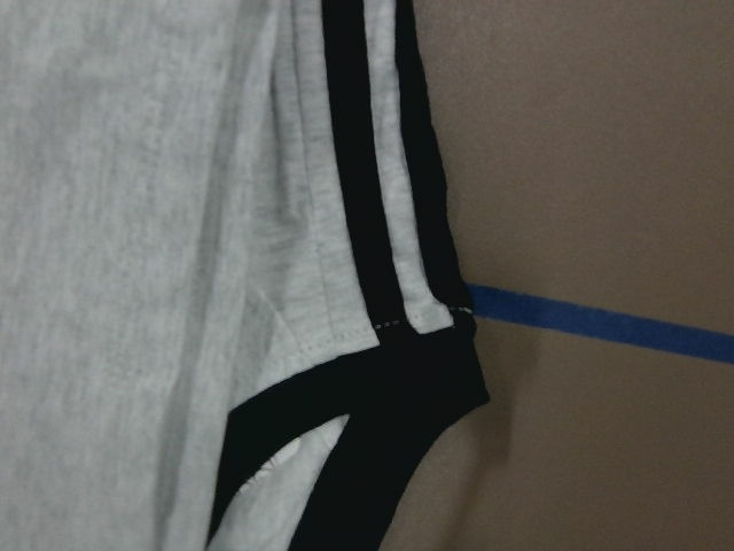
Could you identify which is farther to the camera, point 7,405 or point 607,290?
point 607,290

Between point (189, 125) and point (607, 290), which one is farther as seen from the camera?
point (607, 290)

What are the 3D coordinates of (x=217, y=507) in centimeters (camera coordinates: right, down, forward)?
(-4.5, 7.0, 15.8)

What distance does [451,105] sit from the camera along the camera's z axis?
0.515ft

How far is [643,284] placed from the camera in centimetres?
17.5

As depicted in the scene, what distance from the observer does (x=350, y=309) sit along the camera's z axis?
158 mm

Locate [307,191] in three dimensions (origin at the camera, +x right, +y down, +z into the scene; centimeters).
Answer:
(-1.7, -2.4, 15.2)

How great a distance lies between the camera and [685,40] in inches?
6.62

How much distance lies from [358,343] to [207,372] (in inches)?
1.74

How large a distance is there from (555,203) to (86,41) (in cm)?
14.1

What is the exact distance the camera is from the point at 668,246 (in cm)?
17.5

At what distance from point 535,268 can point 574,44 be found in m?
0.07

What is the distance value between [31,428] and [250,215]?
85 millimetres

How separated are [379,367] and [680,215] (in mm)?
112

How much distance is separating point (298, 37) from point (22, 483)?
14.7 cm

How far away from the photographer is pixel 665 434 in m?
0.18

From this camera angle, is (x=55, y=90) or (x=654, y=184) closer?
(x=55, y=90)

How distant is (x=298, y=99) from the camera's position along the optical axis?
14.9cm

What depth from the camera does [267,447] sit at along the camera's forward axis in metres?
0.16

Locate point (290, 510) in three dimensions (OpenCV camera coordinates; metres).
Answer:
(-0.024, 0.073, 0.163)

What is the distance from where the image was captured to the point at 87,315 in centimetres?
14.6
